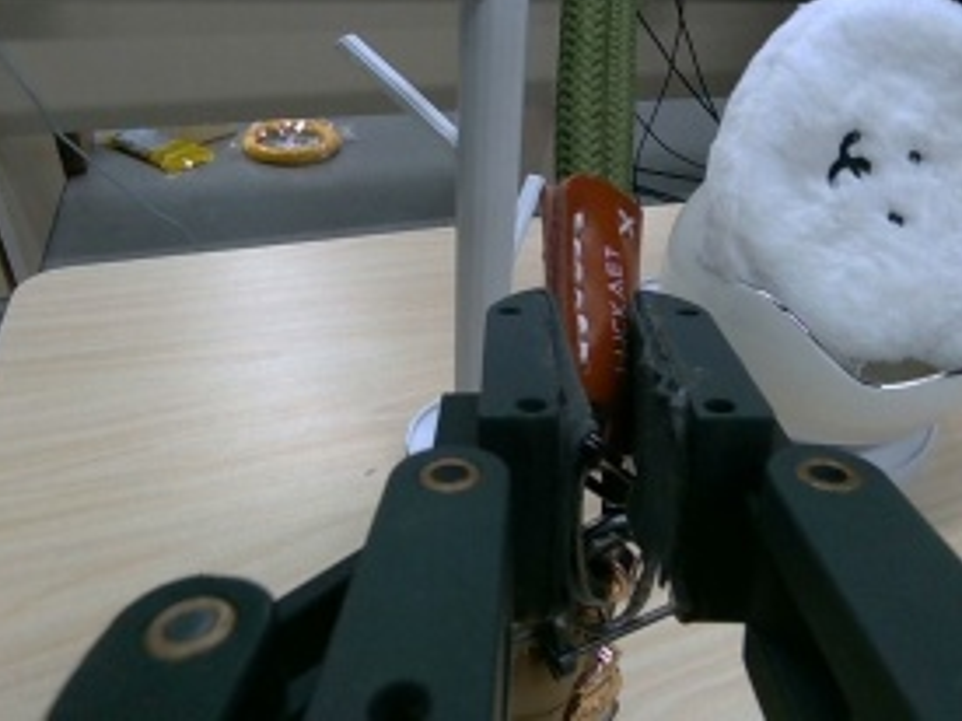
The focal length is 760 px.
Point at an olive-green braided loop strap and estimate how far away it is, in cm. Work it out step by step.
Pixel: (596, 29)
Opposite edges: (561, 38), (634, 38)
Span in the image = 634 - 561 = 73 px
Actual span ~ 1.3 cm
Distance = focal length * actual span / span in the image = 760 * 1.3 / 73 = 13.5 cm
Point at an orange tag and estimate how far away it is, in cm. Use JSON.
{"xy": [592, 288], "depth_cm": 11.4}
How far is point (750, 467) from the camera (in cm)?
7.7
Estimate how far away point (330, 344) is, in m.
0.373
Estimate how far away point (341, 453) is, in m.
0.310
